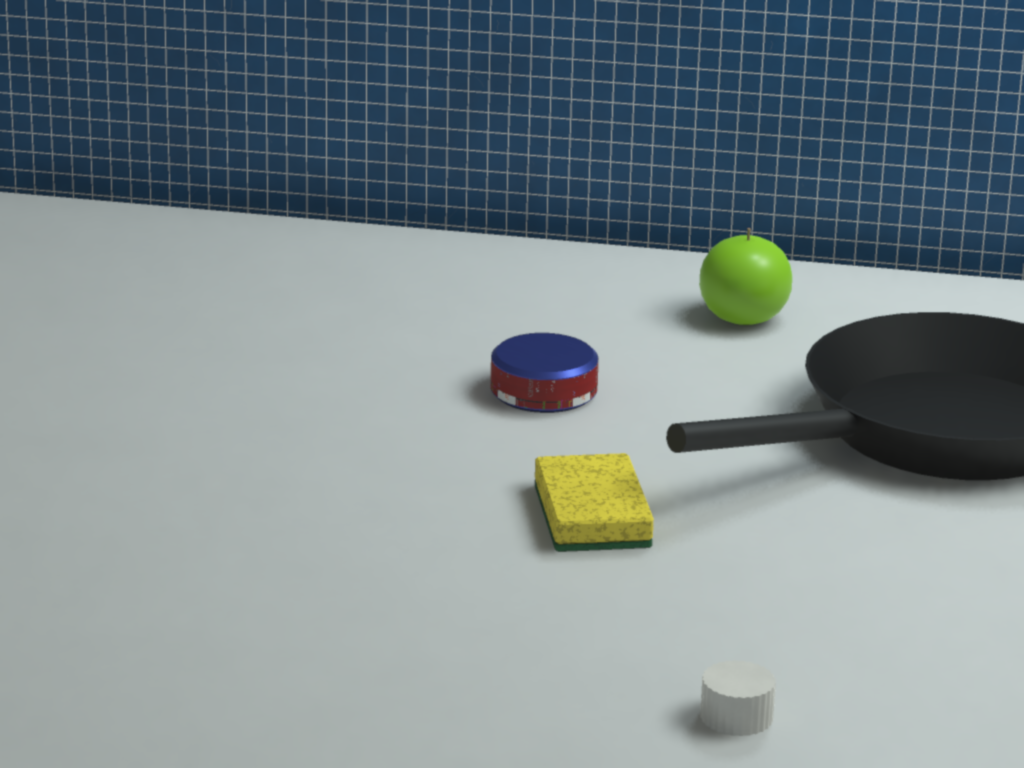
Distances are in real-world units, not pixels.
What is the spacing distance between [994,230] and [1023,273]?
0.158 feet

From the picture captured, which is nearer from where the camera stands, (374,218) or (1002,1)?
(1002,1)

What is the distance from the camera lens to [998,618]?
6.518 feet

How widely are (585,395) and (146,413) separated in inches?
13.46

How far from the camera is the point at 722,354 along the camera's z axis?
238.1cm

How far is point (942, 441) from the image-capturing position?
2.146 metres

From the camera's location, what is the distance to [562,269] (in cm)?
253.9

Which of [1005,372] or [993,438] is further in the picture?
[1005,372]

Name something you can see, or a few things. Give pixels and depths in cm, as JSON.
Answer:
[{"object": "can", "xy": [544, 372], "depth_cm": 225.6}]

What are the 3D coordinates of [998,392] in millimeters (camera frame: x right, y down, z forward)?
(387, 7, 2315)

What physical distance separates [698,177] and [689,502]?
1.750ft

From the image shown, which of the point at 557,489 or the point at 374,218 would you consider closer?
the point at 557,489

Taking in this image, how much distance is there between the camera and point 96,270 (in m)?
2.513

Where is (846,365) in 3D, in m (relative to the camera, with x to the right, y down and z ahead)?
(0.266, -0.015, 2.315)

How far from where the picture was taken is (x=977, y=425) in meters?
2.258

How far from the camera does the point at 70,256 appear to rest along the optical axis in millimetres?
2541

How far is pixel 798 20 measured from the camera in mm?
2518

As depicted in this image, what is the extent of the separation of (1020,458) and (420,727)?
0.567 m
